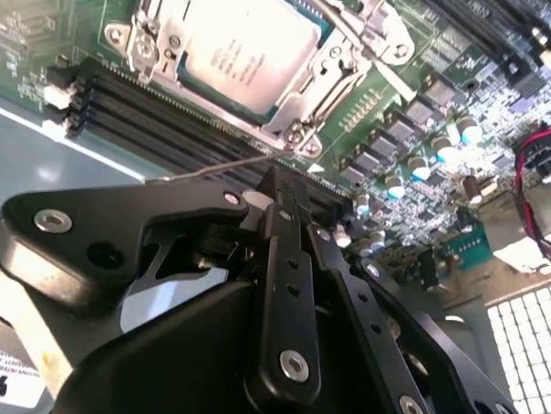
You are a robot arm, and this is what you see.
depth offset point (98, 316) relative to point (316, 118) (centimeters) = -8
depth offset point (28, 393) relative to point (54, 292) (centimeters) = 6
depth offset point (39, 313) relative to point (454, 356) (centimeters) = -3
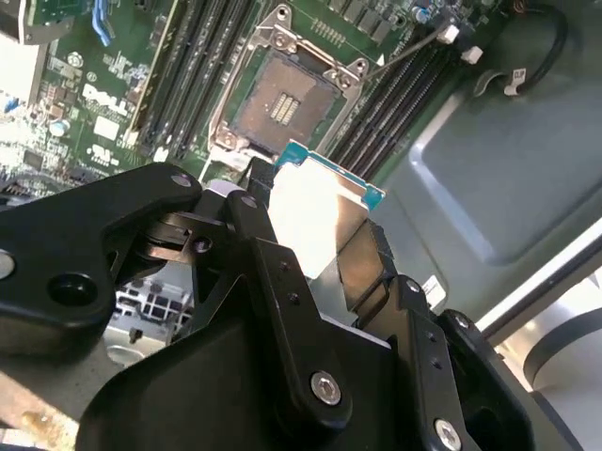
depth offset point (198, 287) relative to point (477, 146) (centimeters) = -11
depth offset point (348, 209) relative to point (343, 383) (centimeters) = 8
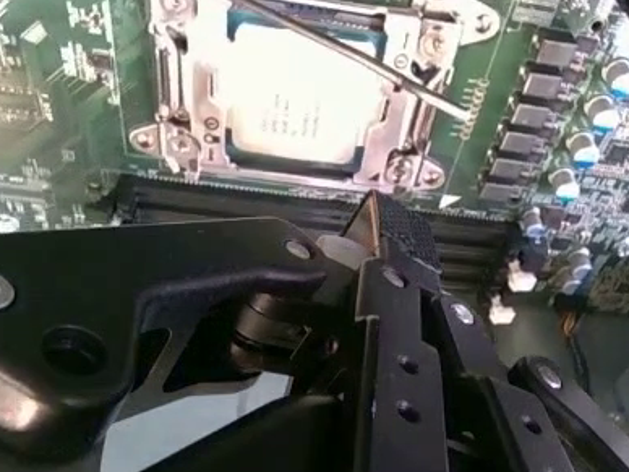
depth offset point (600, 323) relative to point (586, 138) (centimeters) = 6
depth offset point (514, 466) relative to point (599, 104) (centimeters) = -11
